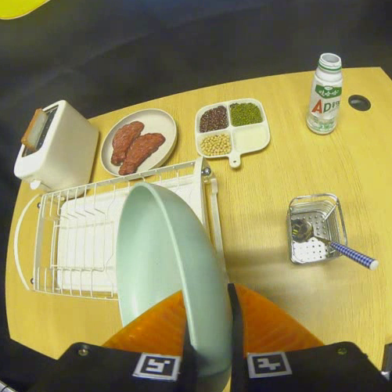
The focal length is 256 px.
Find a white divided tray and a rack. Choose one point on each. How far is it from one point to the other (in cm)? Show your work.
White divided tray: pixel (233, 128), depth ~ 53.1 cm
Rack: pixel (85, 239), depth ~ 49.7 cm
Gap in the image plane ~ 42.2 cm
Depth gap = 53.1 - 49.7 = 3.4 cm
Straight-line distance = sqrt(gap in the image plane**2 + depth gap**2) = sqrt(42.2**2 + 3.4**2) = 42.3 cm
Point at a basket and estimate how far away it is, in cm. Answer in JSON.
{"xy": [315, 228], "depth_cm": 39.8}
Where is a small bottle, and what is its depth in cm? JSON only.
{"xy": [325, 93], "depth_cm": 38.1}
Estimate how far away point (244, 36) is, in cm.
57.3
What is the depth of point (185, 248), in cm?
11.0
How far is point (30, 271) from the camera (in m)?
0.52
